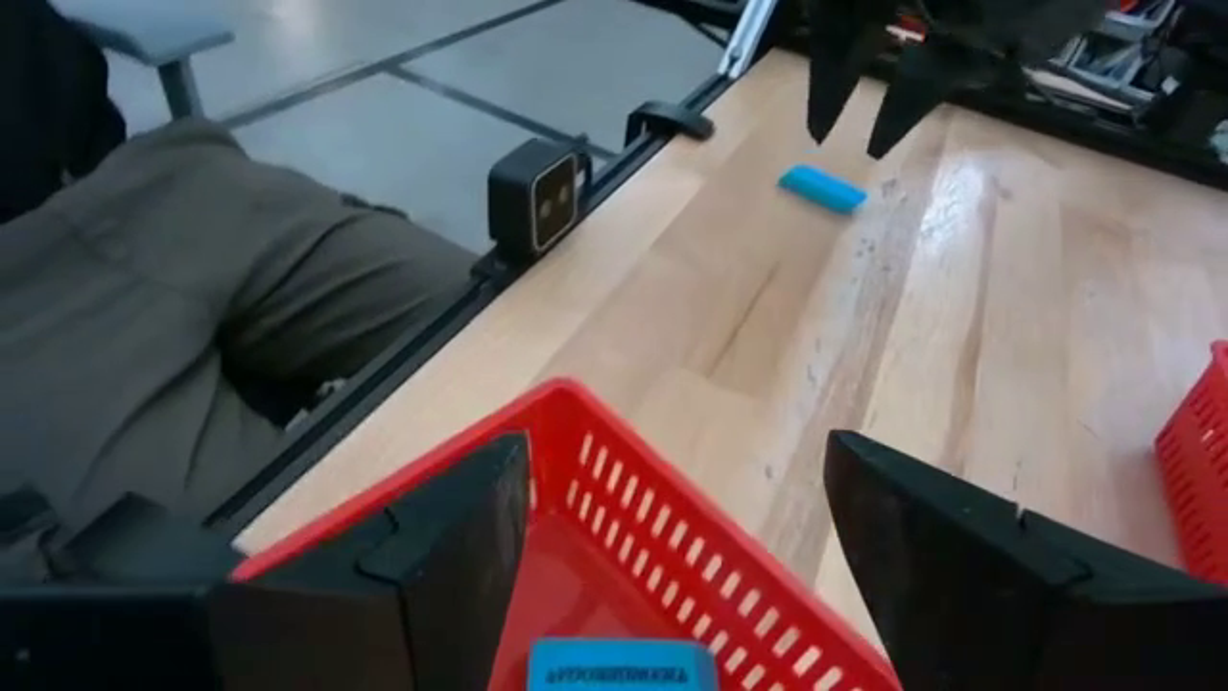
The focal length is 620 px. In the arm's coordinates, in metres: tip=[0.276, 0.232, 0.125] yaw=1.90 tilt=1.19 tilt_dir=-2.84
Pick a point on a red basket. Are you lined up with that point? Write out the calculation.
Red basket: at (641, 567)
Going straight down, the gripper lands at: (623, 669)
Offset right in the image ~ 0.008 m
Offset up in the image ~ 0.036 m
Image right, in the arm's axes = (cos(yaw), sin(yaw)) = (cos(1.90), sin(1.90)) = (-0.323, 0.946)
Image up, in the arm's axes = (-sin(yaw), cos(yaw)) = (-0.946, -0.323)
Move = offset right * image right + offset up * image up = 0.008 * (-0.323, 0.946) + 0.036 * (-0.946, -0.323) = (-0.037, -0.004) m
New position = tip + move = (0.276, 0.232) + (-0.037, -0.004) = (0.239, 0.228) m
Length of the move = sqrt((-0.037)**2 + (-0.004)**2) = 0.037 m
Lined up (within 0.02 m)? 0.037 >= 0.02, so no
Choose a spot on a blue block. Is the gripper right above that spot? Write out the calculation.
Blue block: at (572, 663)
Going straight down, the gripper lands at: (623, 669)
Offset right in the image ~ -0.014 m
Offset up in the image ~ 0.002 m
Image right, in the arm's axes = (cos(yaw), sin(yaw)) = (cos(1.90), sin(1.90)) = (-0.323, 0.946)
Image up, in the arm's axes = (-sin(yaw), cos(yaw)) = (-0.946, -0.323)
Move = offset right * image right + offset up * image up = -0.014 * (-0.323, 0.946) + 0.002 * (-0.946, -0.323) = (0.003, -0.014) m
New position = tip + move = (0.276, 0.232) + (0.003, -0.014) = (0.279, 0.218) m
Length of the move = sqrt(0.003**2 + (-0.014)**2) = 0.014 m
Lined up (within 0.02 m)? 0.014 < 0.02, so yes
